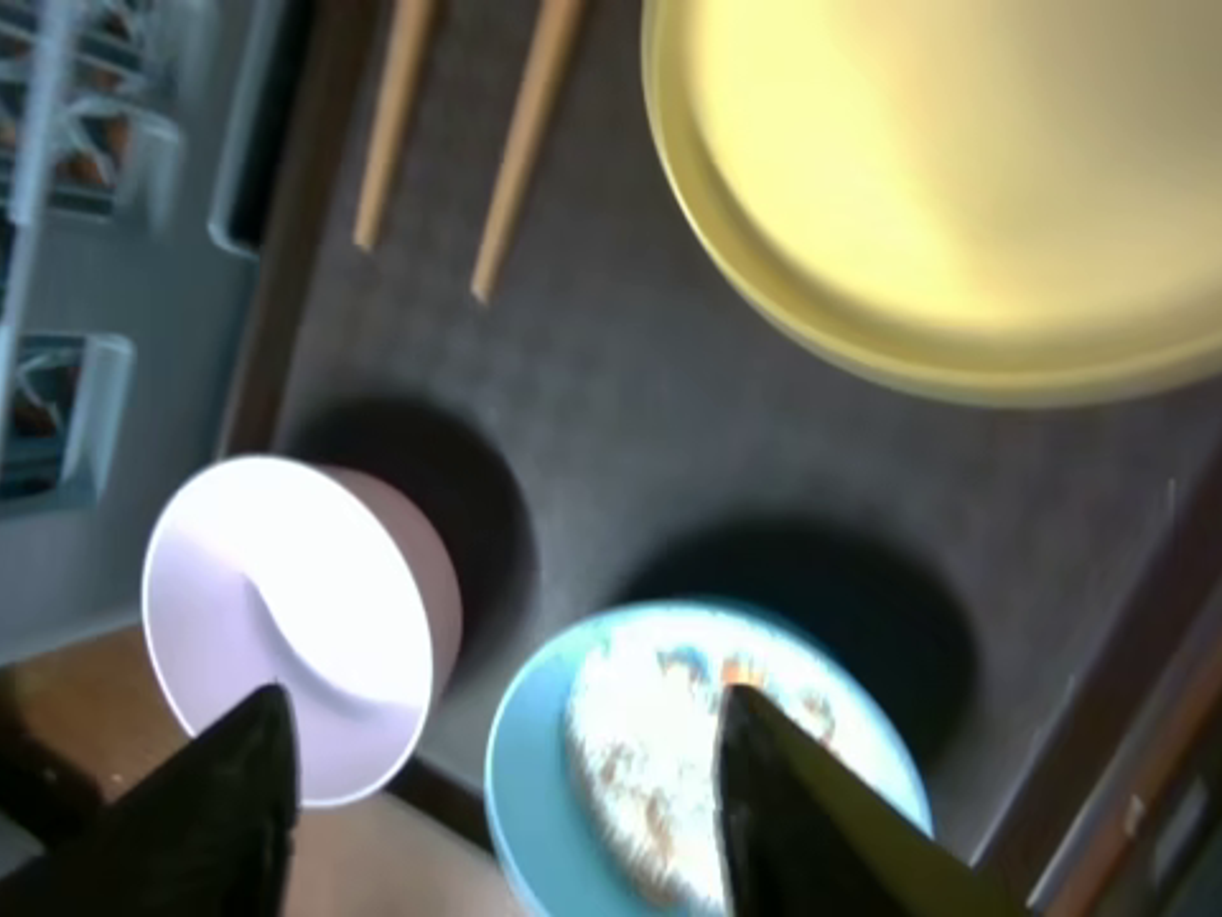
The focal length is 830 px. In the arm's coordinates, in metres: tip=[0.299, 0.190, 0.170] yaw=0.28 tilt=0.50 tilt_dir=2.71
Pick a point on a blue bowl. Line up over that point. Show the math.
Blue bowl: at (568, 880)
Where the gripper would land: (720, 511)
Gap right in the image ≈ -0.039 m
Gap up in the image ≈ -0.116 m
Image right, in the arm's axes = (cos(yaw), sin(yaw)) = (cos(0.28), sin(0.28)) = (0.961, 0.276)
Image up, in the arm's axes = (-sin(yaw), cos(yaw)) = (-0.276, 0.961)
Move = gap right × image right + gap up × image up = -0.039 × (0.961, 0.276) + (-0.116) × (-0.276, 0.961) = (-0.005, -0.122) m
New position = tip + move = (0.299, 0.190) + (-0.005, -0.122) = (0.294, 0.068) m
Distance to move = √((-0.005)² + (-0.122)²) = 0.122 m
Lined up before the move (within 0.02 m)? 0.122 ≥ 0.02, so no
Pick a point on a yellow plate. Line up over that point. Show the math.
Yellow plate: at (994, 179)
Where the gripper would land: (720, 511)
Gap right in the image ≈ 0.069 m
Gap up in the image ≈ 0.094 m
Image right, in the arm's axes = (cos(yaw), sin(yaw)) = (cos(0.28), sin(0.28)) = (0.961, 0.276)
Image up, in the arm's axes = (-sin(yaw), cos(yaw)) = (-0.276, 0.961)
Move = gap right × image right + gap up × image up = 0.069 × (0.961, 0.276) + 0.094 × (-0.276, 0.961) = (0.040, 0.109) m
New position = tip + move = (0.299, 0.190) + (0.040, 0.109) = (0.339, 0.299) m
Distance to move = √(0.040² + 0.109²) = 0.116 m
Lined up before the move (within 0.02 m)? 0.116 ≥ 0.02, so no
